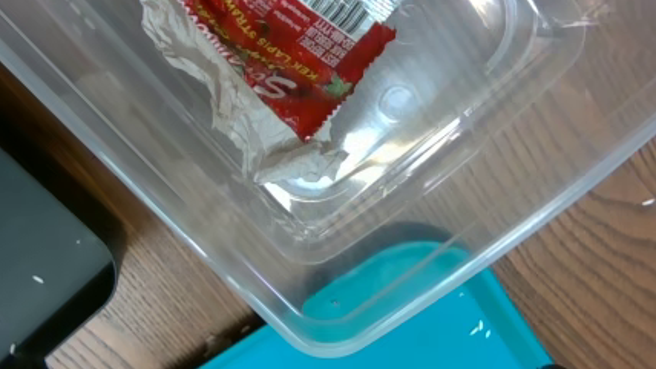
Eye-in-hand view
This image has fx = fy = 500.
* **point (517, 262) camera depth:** 29.3 cm
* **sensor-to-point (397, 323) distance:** 17.9 cm
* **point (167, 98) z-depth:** 24.6 cm
